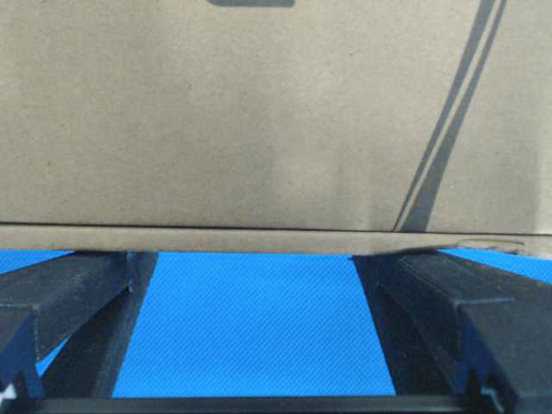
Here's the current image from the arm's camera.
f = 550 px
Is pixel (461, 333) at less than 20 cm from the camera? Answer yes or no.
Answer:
yes
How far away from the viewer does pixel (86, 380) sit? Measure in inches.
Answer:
Pixel (86, 380) sits about 5.0 in away.
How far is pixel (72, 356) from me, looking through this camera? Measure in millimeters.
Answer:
It's roughly 130 mm from the lens.
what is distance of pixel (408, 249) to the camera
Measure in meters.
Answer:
Its depth is about 0.131 m.
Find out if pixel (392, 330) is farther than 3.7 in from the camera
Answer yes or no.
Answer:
yes
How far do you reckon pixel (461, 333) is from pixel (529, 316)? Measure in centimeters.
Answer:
Looks like 1.3 cm.
